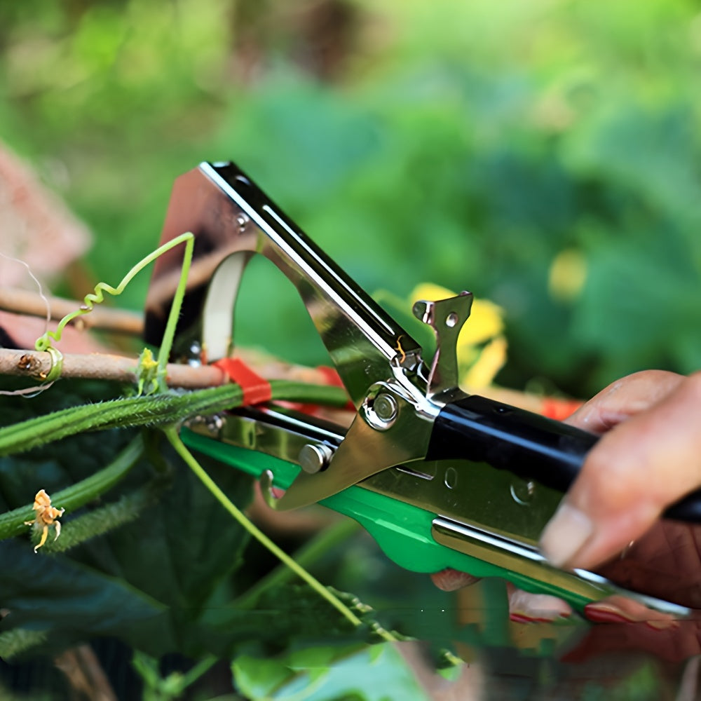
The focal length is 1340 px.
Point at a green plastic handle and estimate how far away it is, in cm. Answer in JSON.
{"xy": [380, 521], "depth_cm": 40.0}
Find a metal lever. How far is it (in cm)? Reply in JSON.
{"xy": [284, 244], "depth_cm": 40.7}
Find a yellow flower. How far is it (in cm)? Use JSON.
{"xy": [474, 337], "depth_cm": 62.8}
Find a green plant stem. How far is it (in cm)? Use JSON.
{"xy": [256, 530], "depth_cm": 42.8}
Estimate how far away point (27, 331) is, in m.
0.450
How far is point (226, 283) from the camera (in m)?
0.443
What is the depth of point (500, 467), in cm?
35.8
